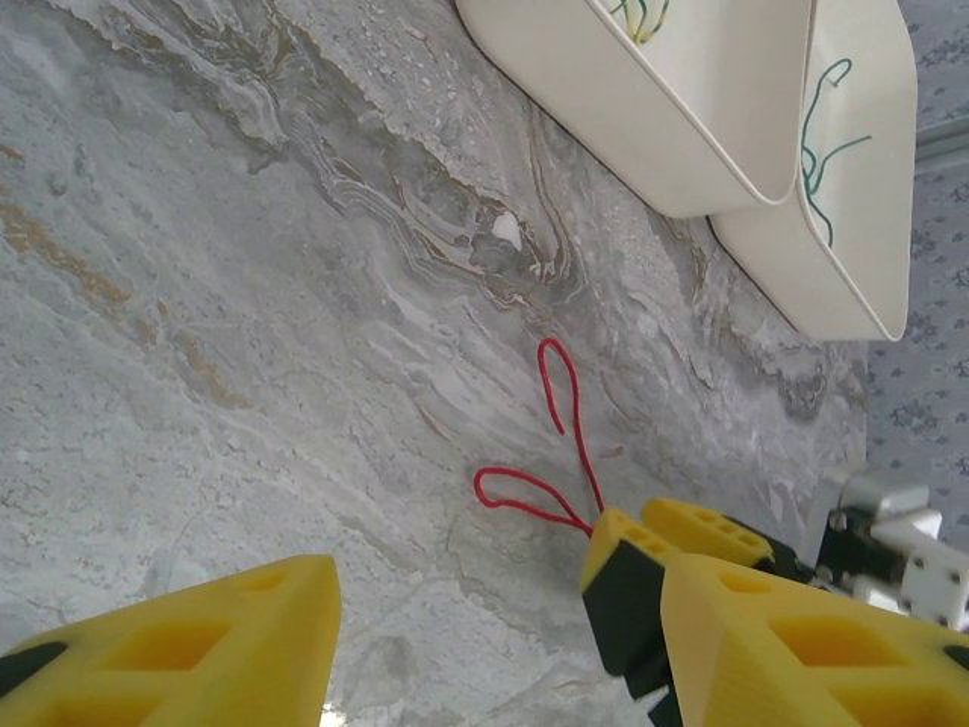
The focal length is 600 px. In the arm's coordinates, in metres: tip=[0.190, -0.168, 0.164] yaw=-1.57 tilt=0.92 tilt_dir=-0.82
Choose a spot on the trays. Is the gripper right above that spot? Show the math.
Trays: pixel (636, 106)
Going straight down, the gripper lands at: (194, 507)
Error right in the picture: about 0.182 m
Error up in the picture: about 0.194 m
Picture right, in the arm's axes = (cos(yaw), sin(yaw)) = (cos(-1.57), sin(-1.57)) = (0.001, -1.000)
Picture up, in the arm's axes = (-sin(yaw), cos(yaw)) = (1.000, 0.001)
Move = error right * picture right + error up * picture up = 0.182 * (0.001, -1.000) + 0.194 * (1.000, 0.001) = (0.194, -0.182) m
Goal = tip + move = (0.190, -0.168) + (0.194, -0.182) = (0.384, -0.350) m
Length of the move = sqrt(0.194^2 + (-0.182)^2) = 0.266 m
Lined up (within 0.02 m)? 0.266 >= 0.02, so no
